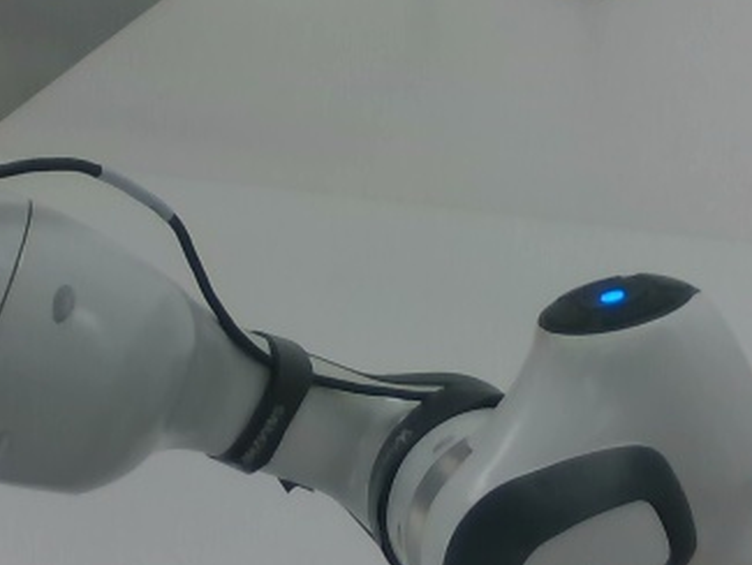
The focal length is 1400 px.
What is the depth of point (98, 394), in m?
0.51
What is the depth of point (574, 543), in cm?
57.6
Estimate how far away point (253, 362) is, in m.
0.65
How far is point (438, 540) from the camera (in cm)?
59.6
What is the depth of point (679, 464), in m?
0.60
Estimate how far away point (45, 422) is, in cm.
50.7
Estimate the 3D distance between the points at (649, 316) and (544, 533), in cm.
10.2
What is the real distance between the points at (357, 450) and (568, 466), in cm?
12.7
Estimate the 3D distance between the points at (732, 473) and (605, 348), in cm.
8.0
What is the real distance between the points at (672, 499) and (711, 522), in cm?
3.2
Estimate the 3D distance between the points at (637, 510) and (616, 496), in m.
0.01
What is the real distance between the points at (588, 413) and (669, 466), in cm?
4.3
